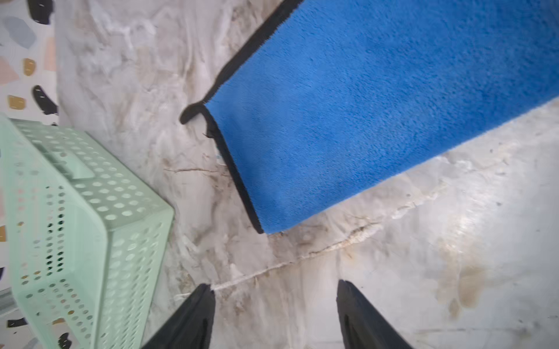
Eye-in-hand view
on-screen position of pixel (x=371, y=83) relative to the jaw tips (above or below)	Above.
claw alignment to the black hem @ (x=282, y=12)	0.5 cm to the right / 12.9 cm up.
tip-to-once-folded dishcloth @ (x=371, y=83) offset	6.7 cm to the right / 8.3 cm up / 9.0 cm forward.
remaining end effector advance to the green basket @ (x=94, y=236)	20.1 cm.
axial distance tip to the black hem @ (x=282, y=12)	13.4 cm.
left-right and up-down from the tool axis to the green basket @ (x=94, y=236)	31.9 cm to the left / 14.9 cm down.
